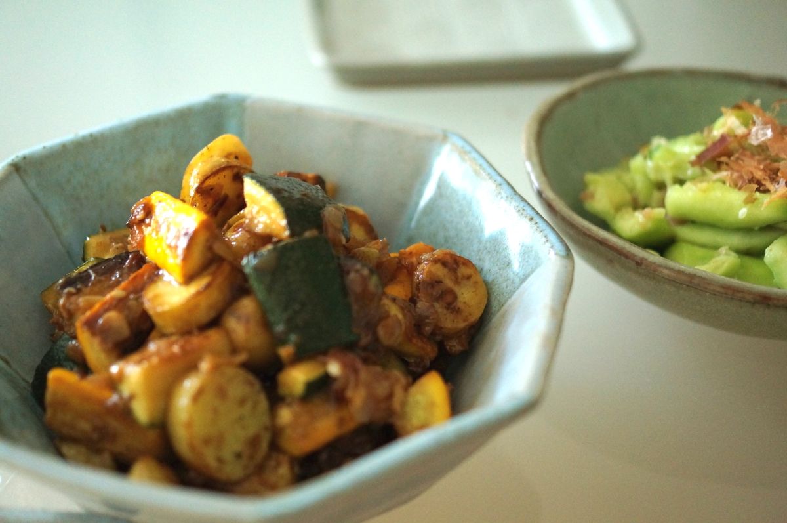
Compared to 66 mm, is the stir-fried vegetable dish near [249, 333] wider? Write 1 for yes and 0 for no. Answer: 1
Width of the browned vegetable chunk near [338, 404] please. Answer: I'd say 20 mm.
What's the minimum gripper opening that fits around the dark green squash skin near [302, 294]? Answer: It's about 22 mm across.
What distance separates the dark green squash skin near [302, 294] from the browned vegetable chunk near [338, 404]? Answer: ~30 mm
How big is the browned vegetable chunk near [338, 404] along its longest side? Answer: My estimate is 36 mm.
